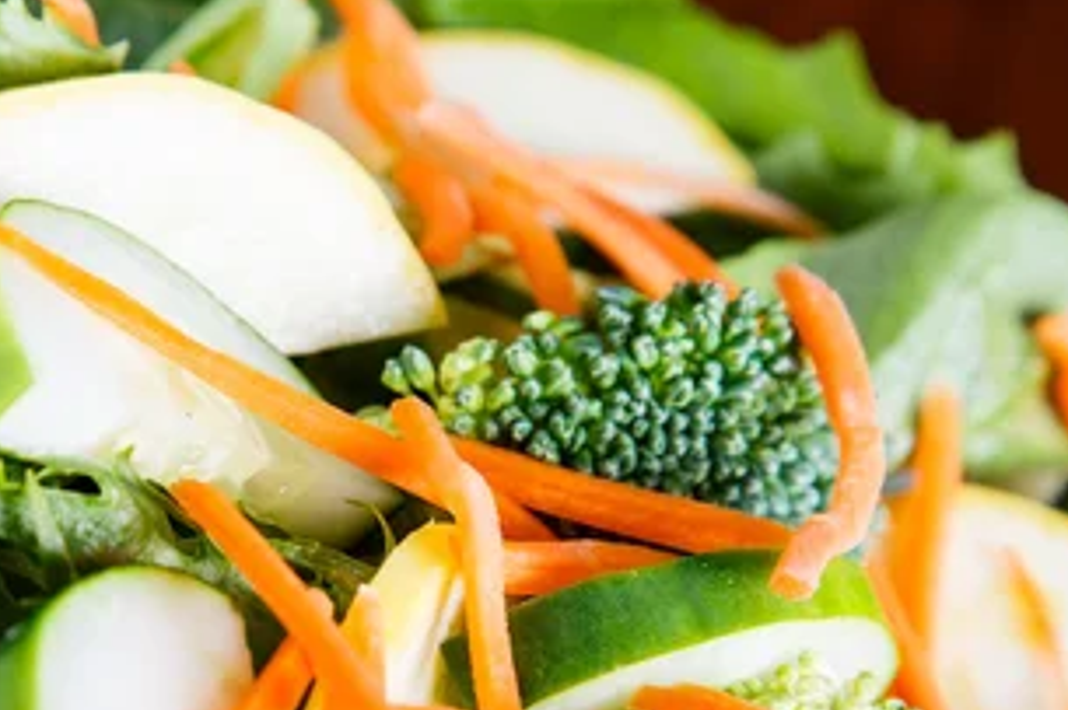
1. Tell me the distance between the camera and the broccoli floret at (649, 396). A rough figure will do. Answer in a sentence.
The depth is 0.25 metres.
